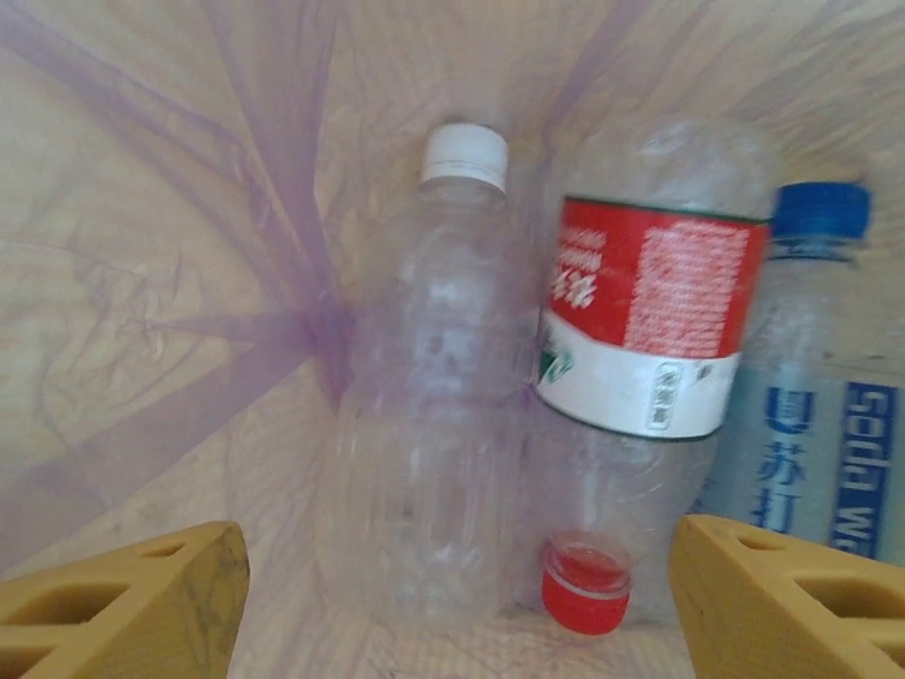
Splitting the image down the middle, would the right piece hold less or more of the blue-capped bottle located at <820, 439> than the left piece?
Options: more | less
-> more
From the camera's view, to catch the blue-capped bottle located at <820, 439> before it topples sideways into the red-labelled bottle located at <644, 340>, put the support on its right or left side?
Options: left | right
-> left
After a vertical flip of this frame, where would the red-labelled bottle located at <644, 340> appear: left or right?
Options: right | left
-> right
